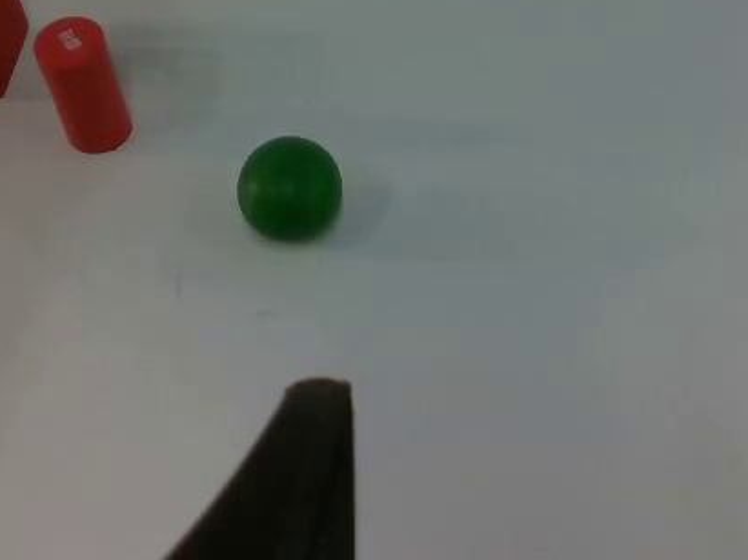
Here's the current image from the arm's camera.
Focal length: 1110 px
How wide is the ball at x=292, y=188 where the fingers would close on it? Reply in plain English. Just about 4.2 cm.
